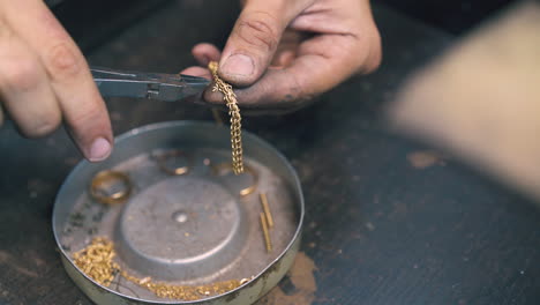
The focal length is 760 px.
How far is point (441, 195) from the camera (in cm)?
37.3
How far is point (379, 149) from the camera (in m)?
0.40
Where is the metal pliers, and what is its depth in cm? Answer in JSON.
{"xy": [147, 84], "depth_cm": 31.2}
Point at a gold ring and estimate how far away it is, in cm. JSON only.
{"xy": [246, 171], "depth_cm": 38.8}
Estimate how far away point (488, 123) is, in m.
0.42
